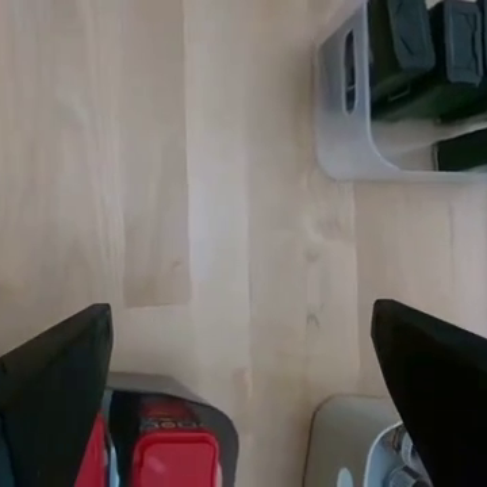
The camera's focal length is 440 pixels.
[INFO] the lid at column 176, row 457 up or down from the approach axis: down
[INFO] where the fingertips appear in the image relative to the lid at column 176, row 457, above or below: above
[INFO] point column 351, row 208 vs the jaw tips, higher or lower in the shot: higher
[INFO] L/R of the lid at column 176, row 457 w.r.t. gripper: left
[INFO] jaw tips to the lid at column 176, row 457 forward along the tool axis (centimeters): 8.4
